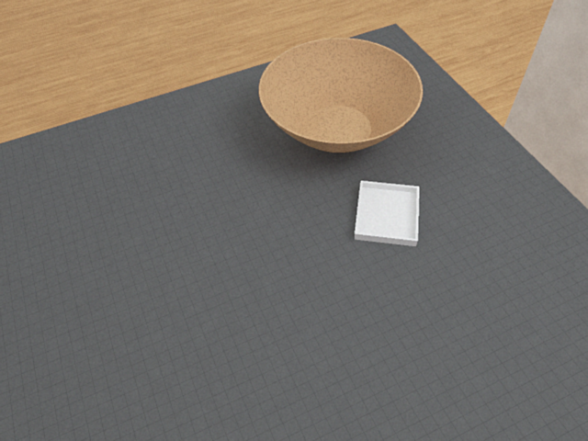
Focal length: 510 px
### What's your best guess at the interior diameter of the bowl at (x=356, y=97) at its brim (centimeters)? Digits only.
17.3

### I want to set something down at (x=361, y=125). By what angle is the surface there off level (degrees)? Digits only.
0

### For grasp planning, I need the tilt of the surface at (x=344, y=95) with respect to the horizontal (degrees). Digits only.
46

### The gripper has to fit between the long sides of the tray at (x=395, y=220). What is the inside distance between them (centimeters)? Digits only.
5.7

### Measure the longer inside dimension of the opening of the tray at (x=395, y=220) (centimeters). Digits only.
6.6

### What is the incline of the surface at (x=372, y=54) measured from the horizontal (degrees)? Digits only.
60

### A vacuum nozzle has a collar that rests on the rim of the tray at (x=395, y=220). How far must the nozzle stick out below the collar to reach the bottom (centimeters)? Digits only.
0.8

